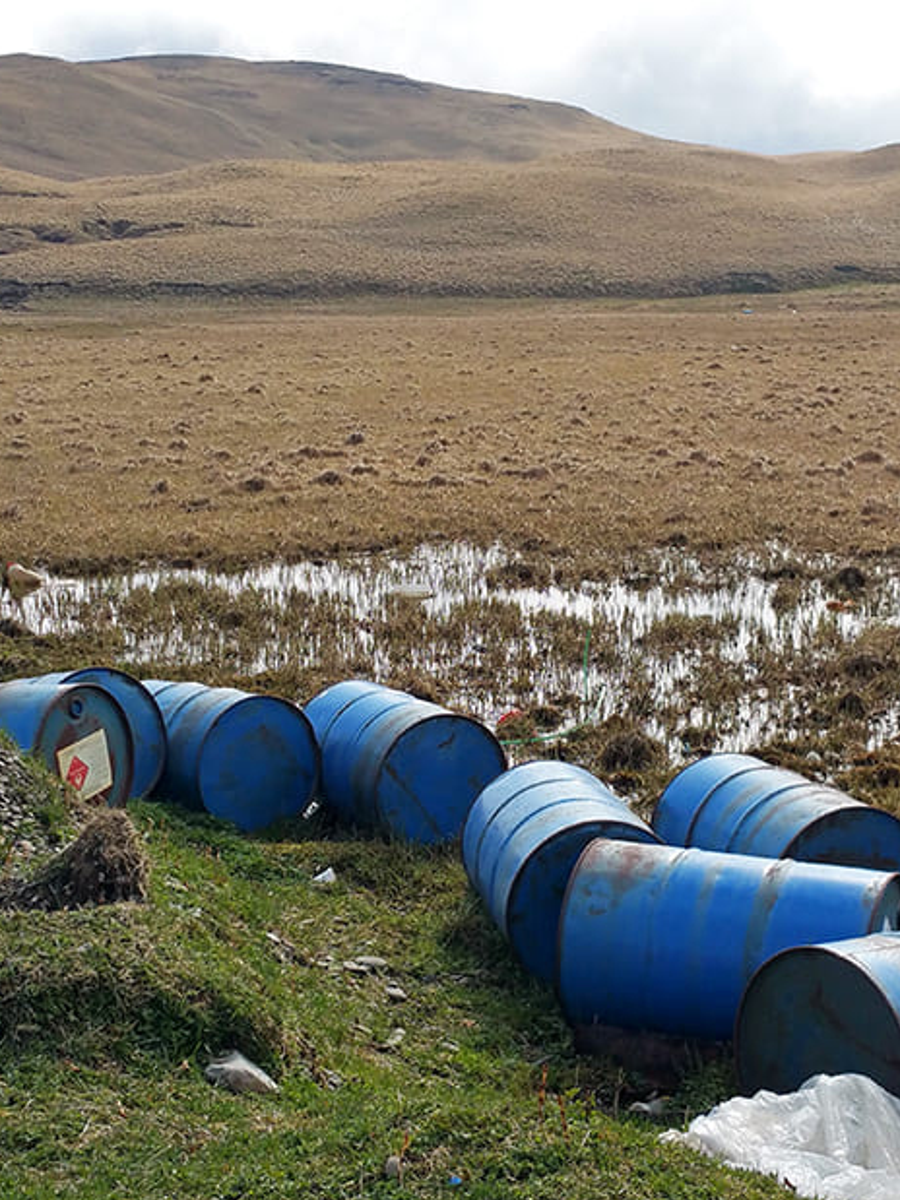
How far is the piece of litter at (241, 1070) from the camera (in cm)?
653.9
